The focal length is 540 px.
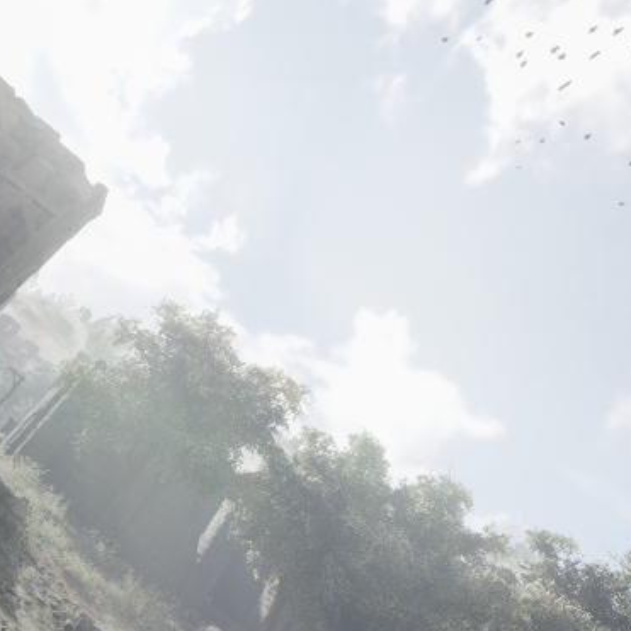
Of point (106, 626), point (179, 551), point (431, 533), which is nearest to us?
point (106, 626)

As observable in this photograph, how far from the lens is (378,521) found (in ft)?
54.3

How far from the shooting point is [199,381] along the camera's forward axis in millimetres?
18731

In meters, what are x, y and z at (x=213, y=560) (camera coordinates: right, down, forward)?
(-5.15, 11.69, 28.46)

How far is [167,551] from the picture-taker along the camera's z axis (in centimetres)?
2758

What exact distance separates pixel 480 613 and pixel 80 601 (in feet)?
33.2

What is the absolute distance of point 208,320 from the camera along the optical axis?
22.5 meters

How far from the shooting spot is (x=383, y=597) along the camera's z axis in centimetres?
1627

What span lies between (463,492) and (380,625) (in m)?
4.62

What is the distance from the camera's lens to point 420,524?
16847mm

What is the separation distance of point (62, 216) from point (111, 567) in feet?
38.3

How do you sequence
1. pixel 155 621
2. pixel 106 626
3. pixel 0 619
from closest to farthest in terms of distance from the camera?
pixel 0 619 < pixel 106 626 < pixel 155 621

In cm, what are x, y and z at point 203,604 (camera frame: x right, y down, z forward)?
(-550, 1345, 2795)

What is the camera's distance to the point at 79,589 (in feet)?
38.7

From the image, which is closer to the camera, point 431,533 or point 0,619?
point 0,619

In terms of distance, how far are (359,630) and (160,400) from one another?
31.3ft

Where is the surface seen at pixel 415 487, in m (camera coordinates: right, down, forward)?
(2.95, 5.01, 17.63)

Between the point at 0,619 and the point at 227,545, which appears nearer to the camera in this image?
the point at 0,619

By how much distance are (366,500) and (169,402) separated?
7650 mm

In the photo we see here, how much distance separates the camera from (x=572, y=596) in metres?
24.9

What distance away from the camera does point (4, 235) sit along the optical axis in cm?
1042

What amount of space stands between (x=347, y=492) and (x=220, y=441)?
5.15m

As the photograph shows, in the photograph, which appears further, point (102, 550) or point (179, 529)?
point (179, 529)
